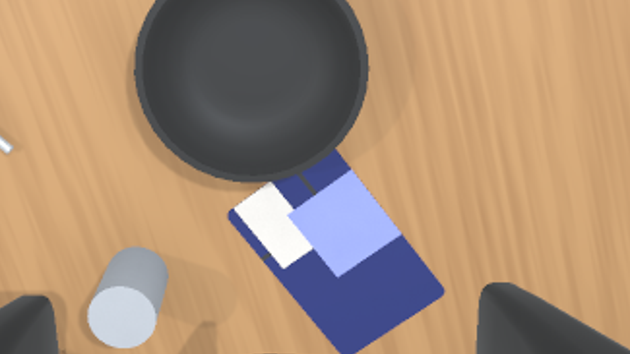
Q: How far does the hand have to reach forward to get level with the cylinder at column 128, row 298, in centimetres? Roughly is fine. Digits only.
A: 17
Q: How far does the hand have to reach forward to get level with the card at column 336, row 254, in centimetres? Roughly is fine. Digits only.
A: 20
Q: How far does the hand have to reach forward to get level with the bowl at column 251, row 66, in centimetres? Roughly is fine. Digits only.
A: 20
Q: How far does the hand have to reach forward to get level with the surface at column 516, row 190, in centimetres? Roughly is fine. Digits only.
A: 20
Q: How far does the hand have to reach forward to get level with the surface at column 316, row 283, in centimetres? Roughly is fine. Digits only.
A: 20
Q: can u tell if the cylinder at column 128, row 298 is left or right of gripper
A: left
